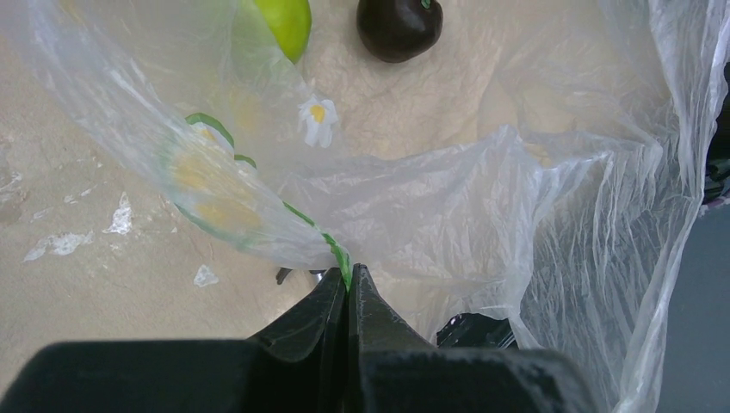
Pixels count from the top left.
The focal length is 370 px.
the surface at <318, 309> vs the surface at <41, 114>, which is further away surface at <41, 114>
Measure how far the surface at <210, 326> and the surface at <65, 170> are from each other. I need it in m. No need to be exact. 0.15
Using depth, how far is the surface at <413, 70> from the surface at <41, 114>, in m? No need to be exact. 0.27
The surface at <210, 326> — depth, in m? No need to be exact. 0.28
How far is the surface at <318, 309> from the surface at <182, 224>, in m? No need to be exact. 0.22
